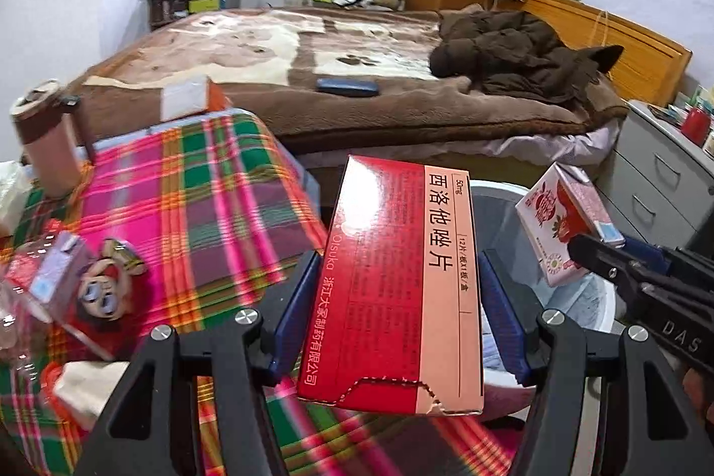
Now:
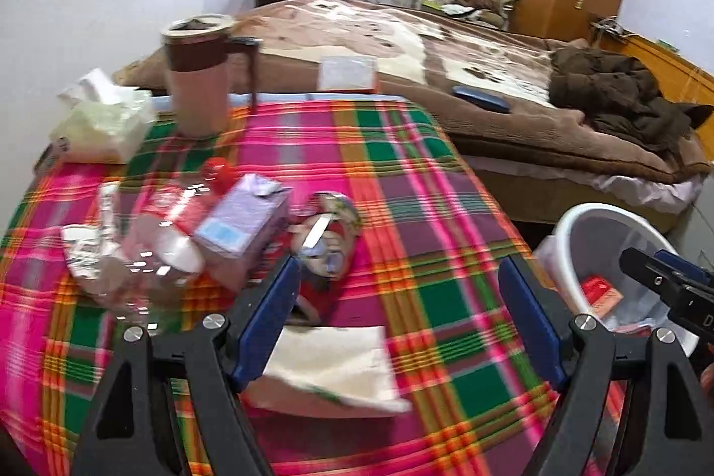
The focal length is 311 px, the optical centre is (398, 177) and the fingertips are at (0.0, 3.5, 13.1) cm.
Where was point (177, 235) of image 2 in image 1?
[24, 294]
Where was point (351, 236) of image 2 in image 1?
[128, 276]
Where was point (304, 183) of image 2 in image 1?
[125, 225]
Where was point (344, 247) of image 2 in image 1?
[117, 288]
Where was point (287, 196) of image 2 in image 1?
[81, 247]
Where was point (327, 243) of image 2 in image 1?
[102, 287]
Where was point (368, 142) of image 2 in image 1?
[187, 169]
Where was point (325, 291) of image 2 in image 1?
[117, 330]
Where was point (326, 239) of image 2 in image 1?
[101, 283]
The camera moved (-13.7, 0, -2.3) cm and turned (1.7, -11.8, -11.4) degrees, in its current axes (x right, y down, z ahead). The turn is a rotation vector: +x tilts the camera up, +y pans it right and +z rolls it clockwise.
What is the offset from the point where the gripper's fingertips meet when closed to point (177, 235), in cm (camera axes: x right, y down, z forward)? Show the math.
Match in image 1: (24, 294)
Lens distortion: too large to triangulate
Depth ≈ 15.6 cm
Right of the camera ≈ -13.8 cm
Down from the camera ≈ 3.7 cm
From the fingertips = (right, down, depth) - fingertips = (-13.8, 3.7, 15.6) - (0.0, 3.5, 13.1) = (-13.8, 0.2, 2.5) cm
Between the fingers? no
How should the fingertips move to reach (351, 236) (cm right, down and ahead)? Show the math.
Match in image 1: (128, 276)
Lens distortion: too large to triangulate
Depth ≈ 20.7 cm
Right of the camera ≈ -3.1 cm
Down from the camera ≈ 4.1 cm
From the fingertips = (right, down, depth) - fingertips = (-3.1, 4.1, 20.7) - (0.0, 3.5, 13.1) = (-3.1, 0.6, 7.6) cm
Between the fingers? no
